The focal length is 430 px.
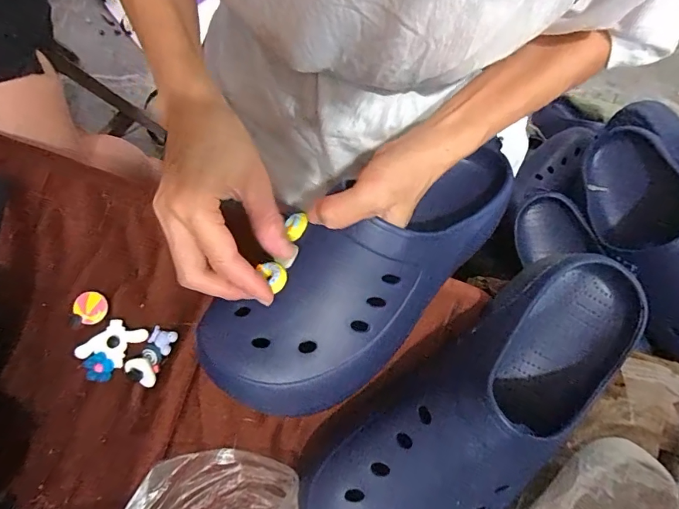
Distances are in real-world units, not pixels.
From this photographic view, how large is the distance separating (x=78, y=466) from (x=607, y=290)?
461mm

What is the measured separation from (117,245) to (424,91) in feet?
1.012

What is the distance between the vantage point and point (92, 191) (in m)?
0.385

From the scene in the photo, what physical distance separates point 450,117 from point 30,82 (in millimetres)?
504

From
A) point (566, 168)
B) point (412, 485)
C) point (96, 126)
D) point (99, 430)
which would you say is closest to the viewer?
point (412, 485)

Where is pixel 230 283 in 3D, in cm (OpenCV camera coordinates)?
(-7.1, 1.8, 27.7)

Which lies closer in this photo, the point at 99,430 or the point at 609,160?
the point at 99,430

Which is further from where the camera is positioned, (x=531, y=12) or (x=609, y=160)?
(x=609, y=160)

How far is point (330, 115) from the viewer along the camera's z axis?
40.4 cm

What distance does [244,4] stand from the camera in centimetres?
31.7

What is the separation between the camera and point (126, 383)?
14.20 inches

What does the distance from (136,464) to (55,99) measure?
460 millimetres

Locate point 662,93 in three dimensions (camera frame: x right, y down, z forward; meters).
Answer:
(0.889, -0.445, 1.206)

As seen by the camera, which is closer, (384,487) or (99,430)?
(384,487)

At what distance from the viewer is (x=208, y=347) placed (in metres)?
0.303

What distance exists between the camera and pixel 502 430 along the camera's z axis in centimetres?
25.8

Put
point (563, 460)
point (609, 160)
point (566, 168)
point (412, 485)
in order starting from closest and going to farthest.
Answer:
point (412, 485)
point (563, 460)
point (609, 160)
point (566, 168)

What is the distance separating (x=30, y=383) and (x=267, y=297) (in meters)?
0.248

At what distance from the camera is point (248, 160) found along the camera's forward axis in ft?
0.888

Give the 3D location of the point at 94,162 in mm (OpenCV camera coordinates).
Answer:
(-357, -135, 610)

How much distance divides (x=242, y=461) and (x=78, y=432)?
144 mm

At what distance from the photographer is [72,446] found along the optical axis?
1.170ft

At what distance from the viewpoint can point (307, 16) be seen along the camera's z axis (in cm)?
28.5
